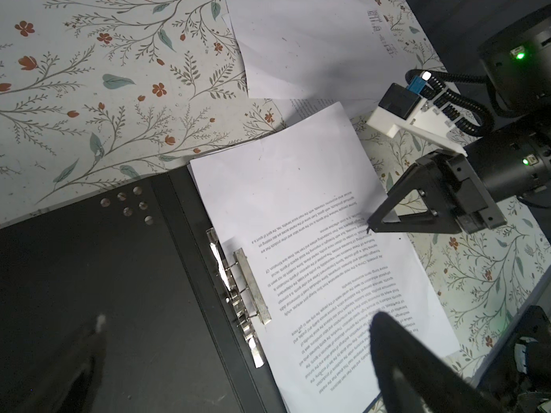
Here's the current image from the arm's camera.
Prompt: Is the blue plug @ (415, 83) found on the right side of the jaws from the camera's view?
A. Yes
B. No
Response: A.

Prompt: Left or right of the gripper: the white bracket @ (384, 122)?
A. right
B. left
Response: A.

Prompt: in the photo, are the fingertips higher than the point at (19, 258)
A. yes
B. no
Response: B.

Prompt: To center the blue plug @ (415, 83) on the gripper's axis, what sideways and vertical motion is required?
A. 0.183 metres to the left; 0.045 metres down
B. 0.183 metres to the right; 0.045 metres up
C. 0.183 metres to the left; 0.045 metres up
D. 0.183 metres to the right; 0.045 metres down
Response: B.

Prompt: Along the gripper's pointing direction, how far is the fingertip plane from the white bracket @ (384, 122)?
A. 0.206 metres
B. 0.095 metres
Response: A.

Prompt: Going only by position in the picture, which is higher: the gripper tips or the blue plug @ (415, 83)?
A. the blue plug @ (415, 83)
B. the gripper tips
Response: A.

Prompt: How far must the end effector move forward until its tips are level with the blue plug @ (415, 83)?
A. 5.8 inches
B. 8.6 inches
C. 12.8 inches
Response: B.

